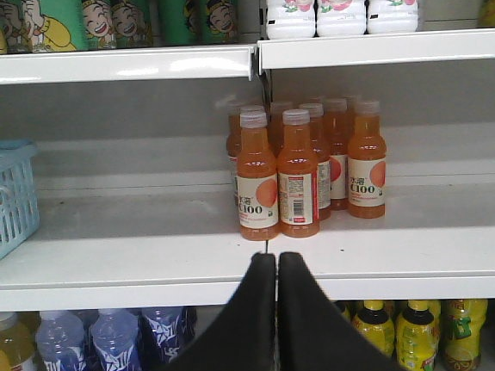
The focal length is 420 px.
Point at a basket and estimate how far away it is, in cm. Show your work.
Location: (18, 195)
Endpoints: (19, 140), (19, 244)
Apparent size = 244 − 140 = 104 px
Real size ≈ 16.8 cm
Distance = focal length × real size ÷ apparent size = 420 × 16.8 ÷ 104 = 67.8 cm
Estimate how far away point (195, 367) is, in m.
0.066
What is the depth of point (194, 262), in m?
0.612
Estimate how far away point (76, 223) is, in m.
0.763
